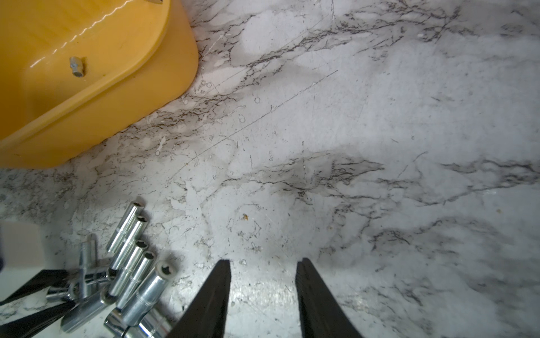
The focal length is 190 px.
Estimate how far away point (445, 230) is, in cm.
13.8
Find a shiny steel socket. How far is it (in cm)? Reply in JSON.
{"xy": [143, 299], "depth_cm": 15.9}
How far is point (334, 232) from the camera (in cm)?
15.2
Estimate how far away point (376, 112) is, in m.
0.16
